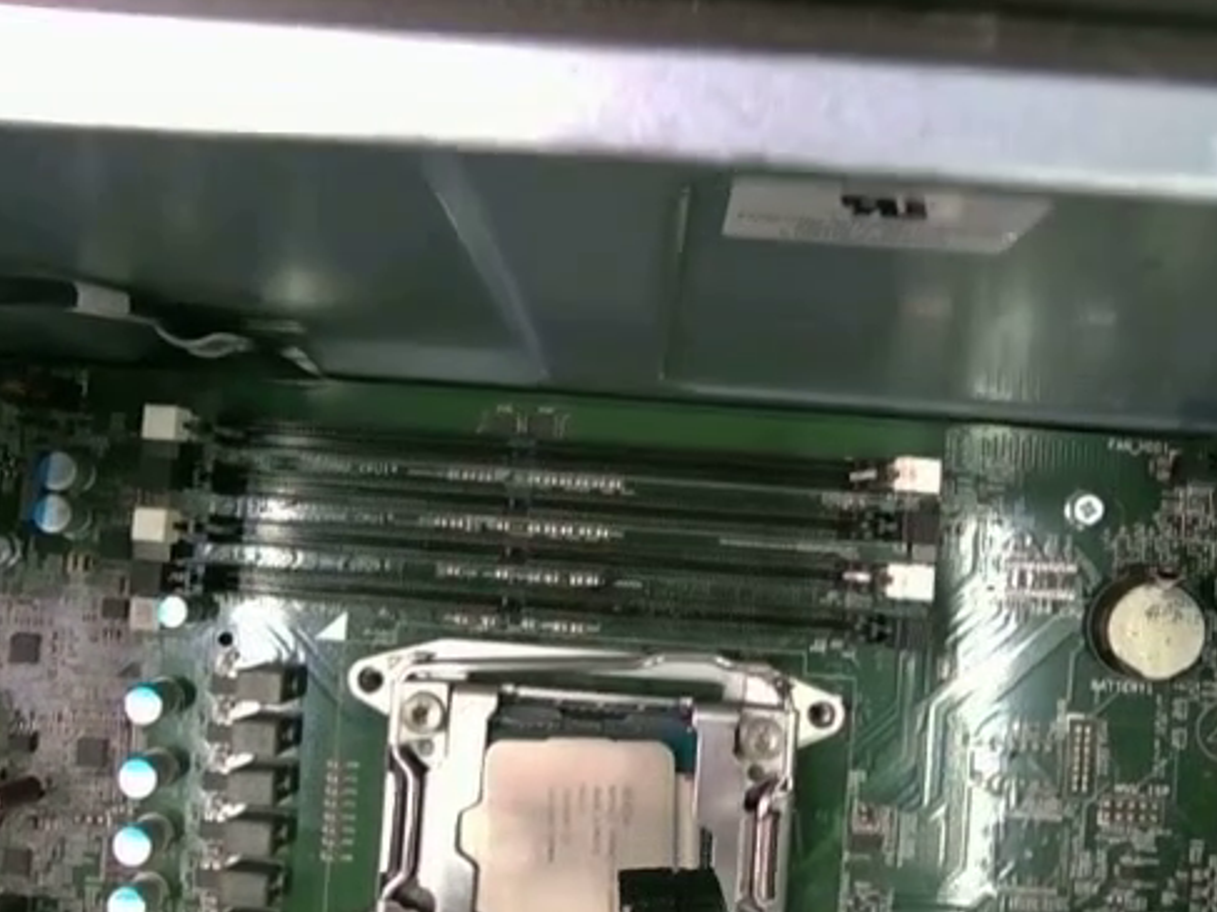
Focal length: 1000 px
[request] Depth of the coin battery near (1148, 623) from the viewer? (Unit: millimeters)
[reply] 200 mm
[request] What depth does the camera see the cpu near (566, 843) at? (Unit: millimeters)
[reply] 198 mm
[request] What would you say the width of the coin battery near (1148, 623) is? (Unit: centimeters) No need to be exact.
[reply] 2 cm
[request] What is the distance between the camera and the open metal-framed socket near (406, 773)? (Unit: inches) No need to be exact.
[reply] 8 in
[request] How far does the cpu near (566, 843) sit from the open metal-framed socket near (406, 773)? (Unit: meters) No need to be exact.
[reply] 0.04 m
